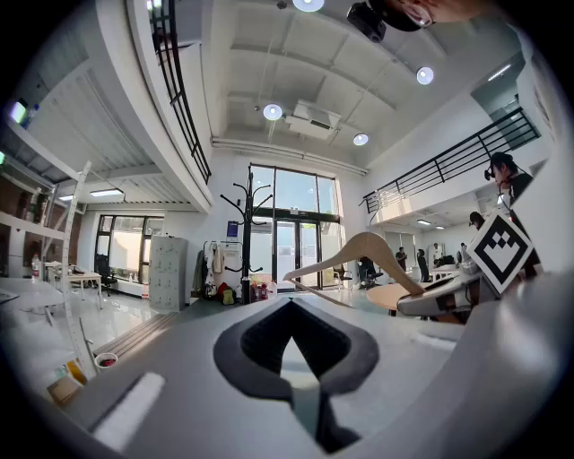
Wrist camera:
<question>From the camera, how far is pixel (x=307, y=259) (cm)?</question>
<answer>427.4 cm.</answer>
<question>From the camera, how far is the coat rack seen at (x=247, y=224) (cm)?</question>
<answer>85.2 cm.</answer>
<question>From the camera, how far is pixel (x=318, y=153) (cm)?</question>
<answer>448.6 cm.</answer>
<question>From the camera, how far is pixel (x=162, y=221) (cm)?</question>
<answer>290.9 cm.</answer>
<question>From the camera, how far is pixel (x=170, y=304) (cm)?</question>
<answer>225.9 cm.</answer>
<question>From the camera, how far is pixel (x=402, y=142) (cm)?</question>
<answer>318.4 cm.</answer>
